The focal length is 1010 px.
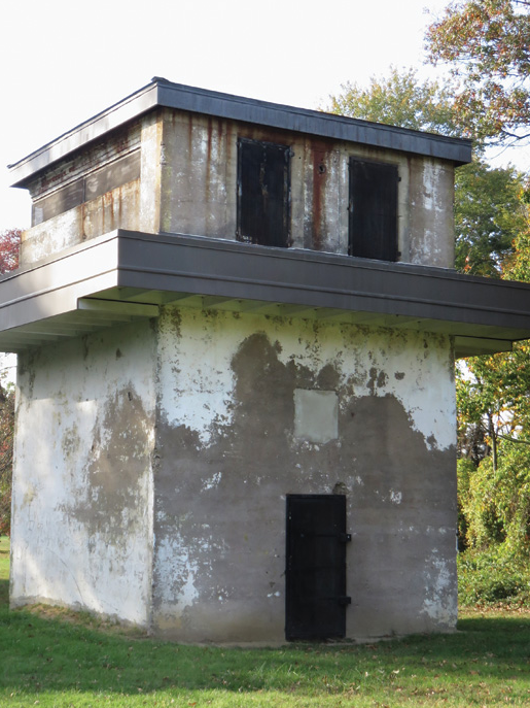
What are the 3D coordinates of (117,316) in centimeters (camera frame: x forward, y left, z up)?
(1466, 214, 54)

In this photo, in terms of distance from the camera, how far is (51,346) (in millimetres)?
17466

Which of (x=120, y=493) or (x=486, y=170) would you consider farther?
(x=486, y=170)

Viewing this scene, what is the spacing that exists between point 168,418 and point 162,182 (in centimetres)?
344

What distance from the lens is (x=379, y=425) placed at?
15.9 meters

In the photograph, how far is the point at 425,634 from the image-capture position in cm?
1574

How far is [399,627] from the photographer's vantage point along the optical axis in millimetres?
15677

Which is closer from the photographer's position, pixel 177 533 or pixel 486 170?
pixel 177 533

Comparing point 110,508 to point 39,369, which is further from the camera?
point 39,369

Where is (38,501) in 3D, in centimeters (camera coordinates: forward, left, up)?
(1729, 389, -253)

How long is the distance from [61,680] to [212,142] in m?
8.13

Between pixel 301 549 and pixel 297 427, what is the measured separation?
182cm

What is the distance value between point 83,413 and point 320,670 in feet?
20.1

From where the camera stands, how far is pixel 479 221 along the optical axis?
41.2 m

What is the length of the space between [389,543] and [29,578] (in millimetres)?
6295

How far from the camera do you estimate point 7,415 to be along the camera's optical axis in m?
34.5

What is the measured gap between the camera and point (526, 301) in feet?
52.7

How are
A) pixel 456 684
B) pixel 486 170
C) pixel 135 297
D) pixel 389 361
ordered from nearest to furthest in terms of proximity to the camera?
pixel 456 684 → pixel 135 297 → pixel 389 361 → pixel 486 170

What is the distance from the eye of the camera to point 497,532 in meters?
27.2

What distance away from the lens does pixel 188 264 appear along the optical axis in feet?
43.0

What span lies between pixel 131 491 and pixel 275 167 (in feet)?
17.6

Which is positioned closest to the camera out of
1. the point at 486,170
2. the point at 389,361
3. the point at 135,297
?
the point at 135,297

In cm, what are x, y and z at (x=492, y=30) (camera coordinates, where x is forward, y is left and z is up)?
(1554, -348, 495)
